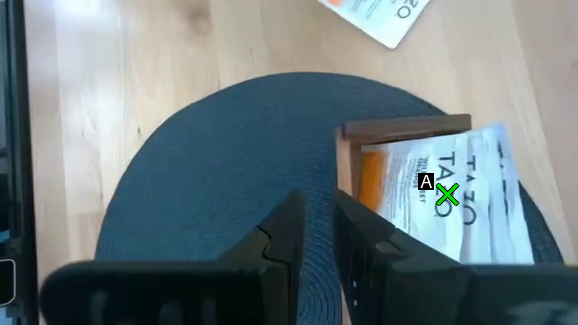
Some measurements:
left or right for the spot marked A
right
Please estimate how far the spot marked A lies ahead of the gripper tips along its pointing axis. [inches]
1.7
